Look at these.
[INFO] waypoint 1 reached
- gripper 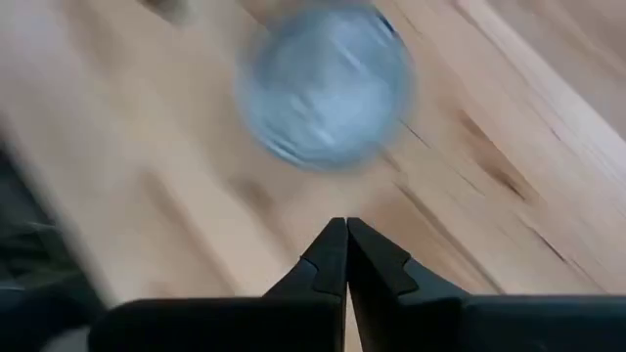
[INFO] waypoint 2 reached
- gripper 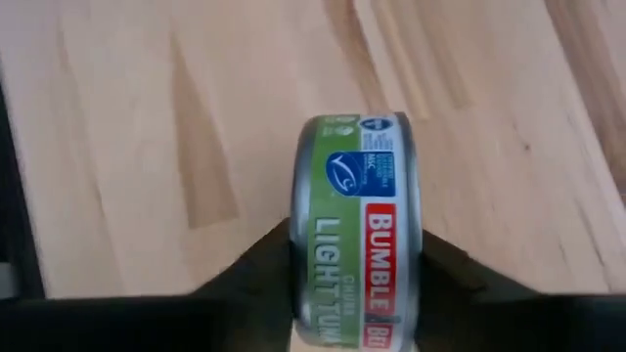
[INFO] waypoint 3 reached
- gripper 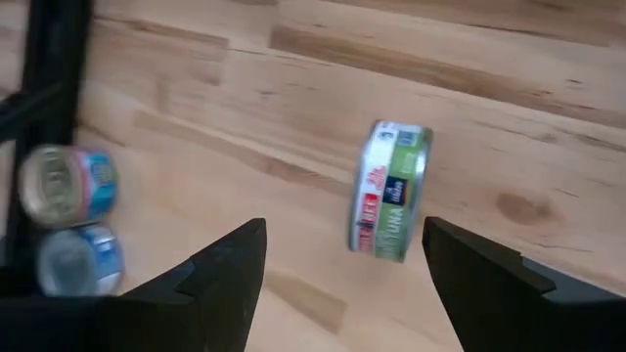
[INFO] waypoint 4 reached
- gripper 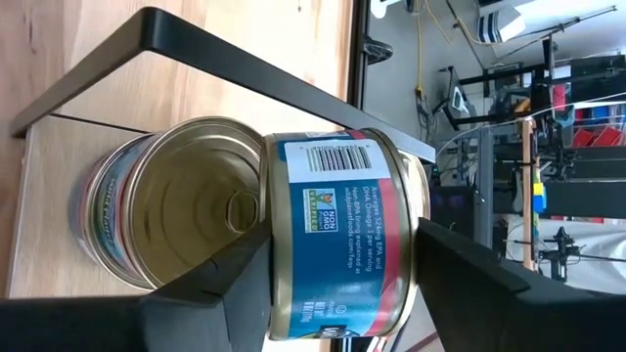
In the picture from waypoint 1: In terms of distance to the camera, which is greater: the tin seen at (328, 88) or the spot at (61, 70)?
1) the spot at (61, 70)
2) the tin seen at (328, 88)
1
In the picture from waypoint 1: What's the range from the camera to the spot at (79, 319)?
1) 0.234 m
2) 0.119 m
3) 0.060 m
1
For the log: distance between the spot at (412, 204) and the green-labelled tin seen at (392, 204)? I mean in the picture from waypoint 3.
0.010 m.
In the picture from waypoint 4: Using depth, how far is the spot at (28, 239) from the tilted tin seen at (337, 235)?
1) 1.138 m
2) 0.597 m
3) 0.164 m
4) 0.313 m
3
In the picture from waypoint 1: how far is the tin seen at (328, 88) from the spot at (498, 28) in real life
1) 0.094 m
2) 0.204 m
1
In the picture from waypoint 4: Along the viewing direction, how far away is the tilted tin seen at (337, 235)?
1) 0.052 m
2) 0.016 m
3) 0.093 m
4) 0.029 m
3
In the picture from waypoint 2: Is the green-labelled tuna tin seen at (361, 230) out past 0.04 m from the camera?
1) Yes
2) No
1
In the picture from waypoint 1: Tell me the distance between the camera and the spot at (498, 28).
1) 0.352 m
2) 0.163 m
2
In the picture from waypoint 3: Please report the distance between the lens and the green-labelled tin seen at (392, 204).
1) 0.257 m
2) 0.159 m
2
